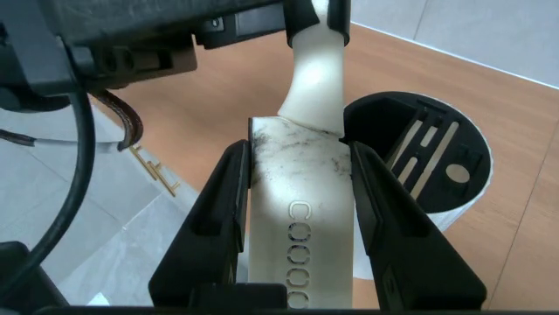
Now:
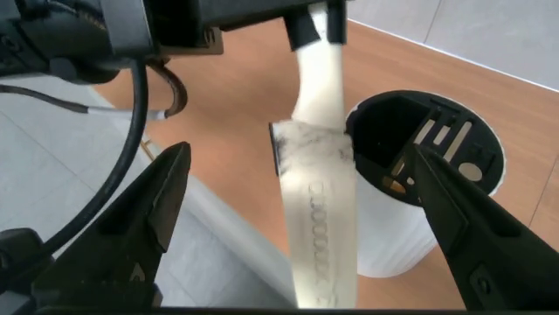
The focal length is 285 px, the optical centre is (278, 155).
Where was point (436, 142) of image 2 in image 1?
[423, 143]
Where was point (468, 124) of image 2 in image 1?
[455, 125]
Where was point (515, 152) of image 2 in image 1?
[506, 148]
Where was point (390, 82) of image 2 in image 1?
[380, 81]
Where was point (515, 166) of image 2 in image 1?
[506, 162]
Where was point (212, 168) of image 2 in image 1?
[202, 173]
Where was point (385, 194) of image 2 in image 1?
hidden
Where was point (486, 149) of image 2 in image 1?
[473, 149]
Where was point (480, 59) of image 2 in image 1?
[469, 54]
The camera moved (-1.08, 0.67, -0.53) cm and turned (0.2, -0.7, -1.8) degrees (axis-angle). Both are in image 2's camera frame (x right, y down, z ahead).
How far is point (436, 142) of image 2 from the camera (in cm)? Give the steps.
Same point in image 1: (423, 143)
Lens distortion: small
With the camera's turn undone = (423, 143) rotated by (-0.2, 0.7, 1.8) degrees = (428, 149)
Disparity in x = 428 − 436 = -8 px, too small to triangulate
Depth by eye ≈ 26.2 cm
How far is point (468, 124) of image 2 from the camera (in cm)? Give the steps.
Same point in image 1: (455, 125)
Lens distortion: small
With the camera's turn undone = (455, 125) rotated by (-0.2, 0.7, 1.8) degrees = (461, 131)
Disparity in x = 461 − 468 = -7 px, too small to triangulate
Depth by eye ≈ 26.7 cm
